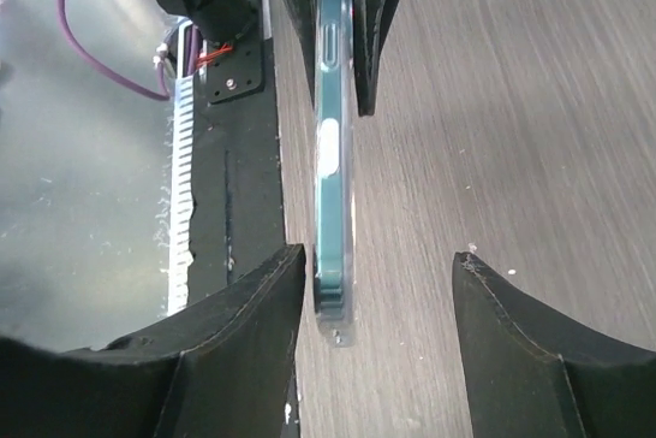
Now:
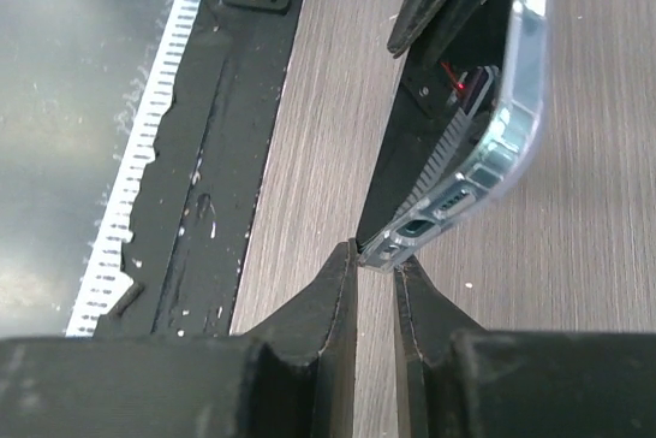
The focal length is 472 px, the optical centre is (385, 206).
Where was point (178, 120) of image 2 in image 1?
[203, 219]
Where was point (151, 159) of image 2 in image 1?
[191, 261]
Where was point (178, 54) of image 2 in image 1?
[188, 163]
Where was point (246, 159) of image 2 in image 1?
[267, 230]
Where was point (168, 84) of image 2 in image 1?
[187, 192]
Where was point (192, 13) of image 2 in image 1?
[190, 124]
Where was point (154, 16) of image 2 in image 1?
[161, 140]
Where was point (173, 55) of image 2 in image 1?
[184, 166]
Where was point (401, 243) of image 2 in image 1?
moved
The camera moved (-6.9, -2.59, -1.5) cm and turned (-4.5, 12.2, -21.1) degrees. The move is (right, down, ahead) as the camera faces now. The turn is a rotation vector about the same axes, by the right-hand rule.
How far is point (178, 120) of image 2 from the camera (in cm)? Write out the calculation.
Match in image 1: (203, 219)
Lens distortion: small
Corrected for the turn = (203, 219) rotated by (4.5, -12.2, 21.1) degrees = (92, 88)
Disparity in x = 92 - 178 = -86 px
Pixels from centre = 92 - 385 = -293 px
Depth = (focal length · move right - pixels from centre · move ahead) / disparity = (472 · (-6.9) - (-293) · (-1.5)) / (-86) = (-3256.8 - 439.5) / (-86) = -3696.3 / (-86) = 43.0 cm
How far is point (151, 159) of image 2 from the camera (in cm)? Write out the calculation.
Match in image 1: (191, 261)
Lens distortion: small
Corrected for the turn = (191, 261) rotated by (4.5, -12.2, 21.1) degrees = (61, 127)
Disparity in x = 61 - 151 = -90 px
Pixels from centre = 61 - 385 = -324 px
Depth = (focal length · move right - pixels from centre · move ahead) / disparity = (472 · (-6.9) - (-324) · (-1.5)) / (-90) = (-3256.8 - 486) / (-90) = -3742.8 / (-90) = 41.6 cm
